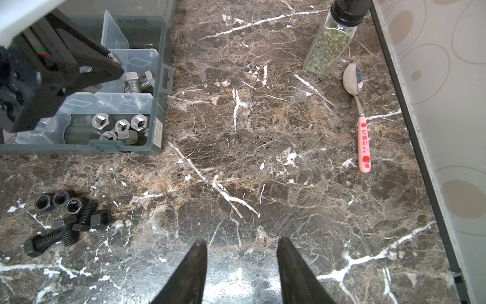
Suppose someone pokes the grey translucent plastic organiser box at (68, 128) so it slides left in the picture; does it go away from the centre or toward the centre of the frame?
away from the centre
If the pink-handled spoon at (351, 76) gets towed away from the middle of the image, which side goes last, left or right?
left
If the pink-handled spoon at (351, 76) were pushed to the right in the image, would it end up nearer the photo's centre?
no
